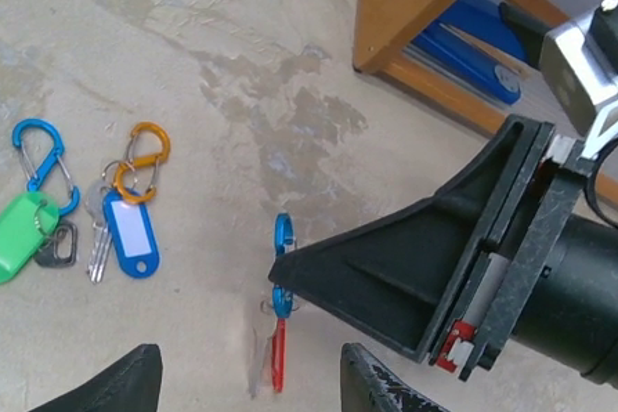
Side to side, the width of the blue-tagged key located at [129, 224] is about 2.1 cm.
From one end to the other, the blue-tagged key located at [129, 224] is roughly 4.3 cm.
